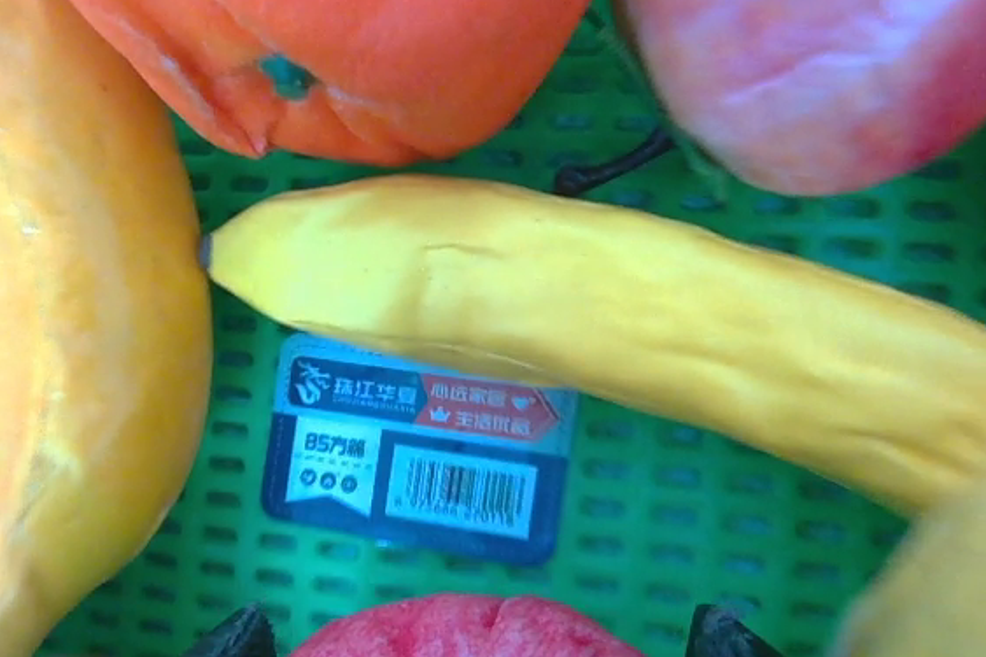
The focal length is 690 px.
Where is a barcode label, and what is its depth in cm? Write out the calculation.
Location: (417, 447)
Edge pixels: (389, 479), (531, 502)
Span in pixels = √((531 − 389)² + (502 − 479)²) = 144 px
Actual span ≈ 2.5 cm
Depth = focal length × actual span ÷ span in pixels = 690 × 2.5 ÷ 144 = 12.0 cm
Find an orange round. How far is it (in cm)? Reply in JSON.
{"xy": [372, 46], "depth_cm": 6.9}
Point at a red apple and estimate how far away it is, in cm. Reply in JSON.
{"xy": [829, 63], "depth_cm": 6.7}
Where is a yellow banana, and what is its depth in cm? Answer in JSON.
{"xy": [599, 326], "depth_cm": 8.4}
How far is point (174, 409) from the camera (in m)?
0.103
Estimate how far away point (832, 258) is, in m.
0.111
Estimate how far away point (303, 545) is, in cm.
12.6
